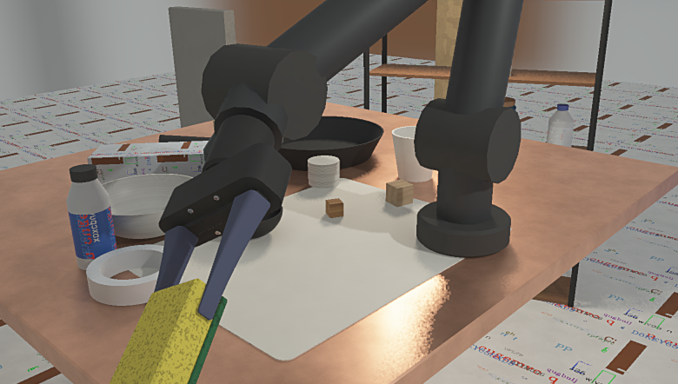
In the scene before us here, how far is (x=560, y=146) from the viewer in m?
1.227

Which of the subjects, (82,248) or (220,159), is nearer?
(220,159)

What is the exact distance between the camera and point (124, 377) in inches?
17.74

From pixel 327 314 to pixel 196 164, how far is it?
409 millimetres

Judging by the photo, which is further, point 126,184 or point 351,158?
point 351,158

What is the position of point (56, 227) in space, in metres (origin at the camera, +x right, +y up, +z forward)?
(-0.395, -0.049, 0.902)

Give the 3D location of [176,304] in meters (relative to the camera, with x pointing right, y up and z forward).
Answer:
(-0.118, -0.082, 0.469)

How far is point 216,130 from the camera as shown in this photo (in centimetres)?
63.5

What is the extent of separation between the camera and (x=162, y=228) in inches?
23.11

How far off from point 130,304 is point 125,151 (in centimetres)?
36.8

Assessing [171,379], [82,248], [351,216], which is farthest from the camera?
[351,216]

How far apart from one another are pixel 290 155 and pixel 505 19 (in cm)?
46.7

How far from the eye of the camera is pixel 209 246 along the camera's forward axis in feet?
2.725

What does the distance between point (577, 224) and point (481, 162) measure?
226mm

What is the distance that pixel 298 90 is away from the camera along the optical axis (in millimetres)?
648

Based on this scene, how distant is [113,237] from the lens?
2.561 ft

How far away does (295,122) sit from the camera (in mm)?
655
